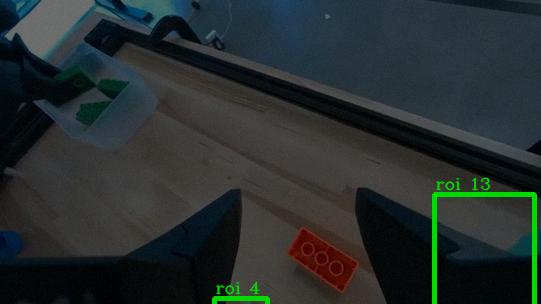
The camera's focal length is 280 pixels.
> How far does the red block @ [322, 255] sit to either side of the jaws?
right 36 millimetres
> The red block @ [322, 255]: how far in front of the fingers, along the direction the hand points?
125 millimetres
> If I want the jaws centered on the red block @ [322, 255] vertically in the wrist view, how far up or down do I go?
down 137 millimetres
